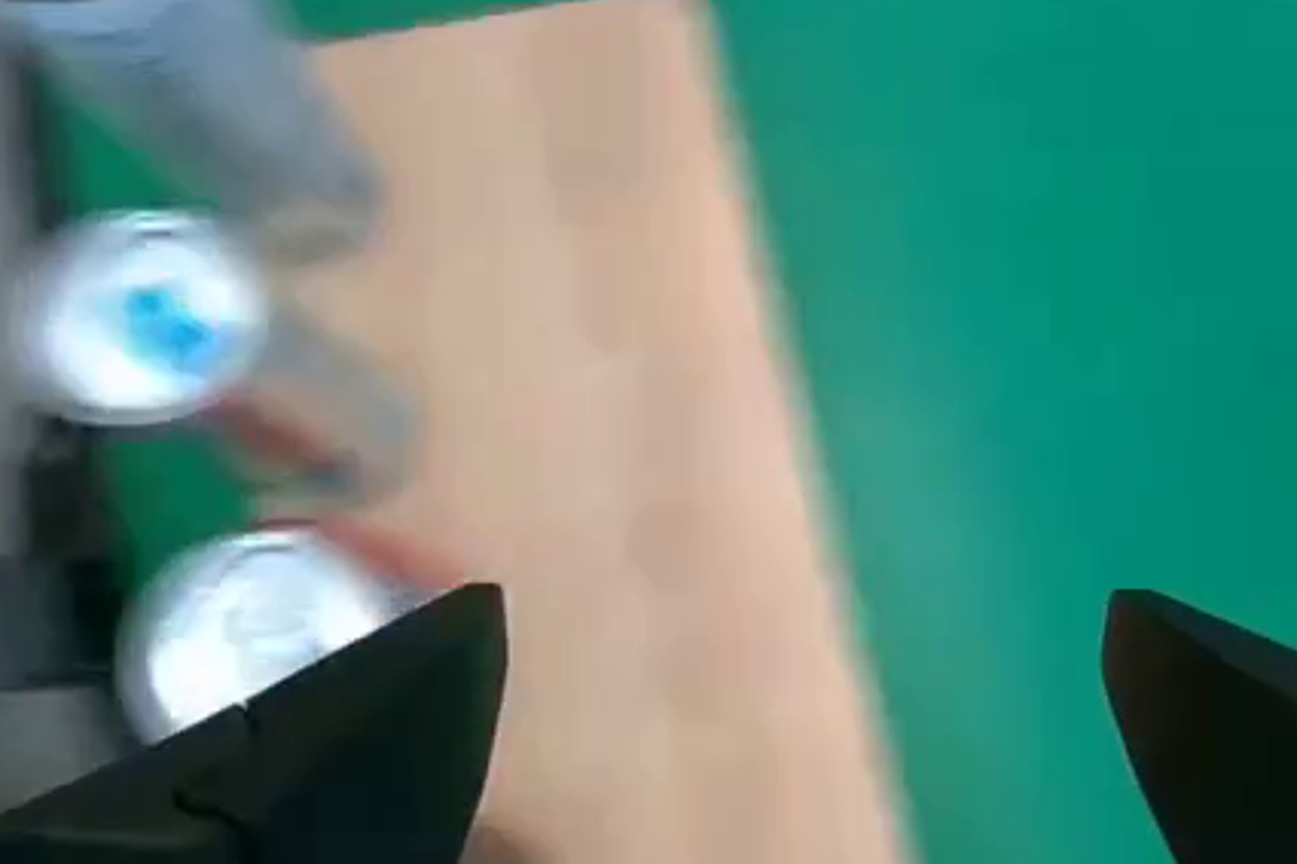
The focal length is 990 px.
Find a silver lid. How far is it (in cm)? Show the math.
Pixel: (141, 306)
Edge pixels: (135, 215), (148, 423)
Size in the image = √((148 - 135)² + (423 - 215)²) = 208 px
Physical size ≈ 5.0 cm
Distance from the camera = focal length · physical size / size in the image = 990 · 5.0 / 208 = 23.8 cm
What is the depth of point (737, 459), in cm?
36.5
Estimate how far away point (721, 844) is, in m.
0.34
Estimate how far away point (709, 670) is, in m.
0.35
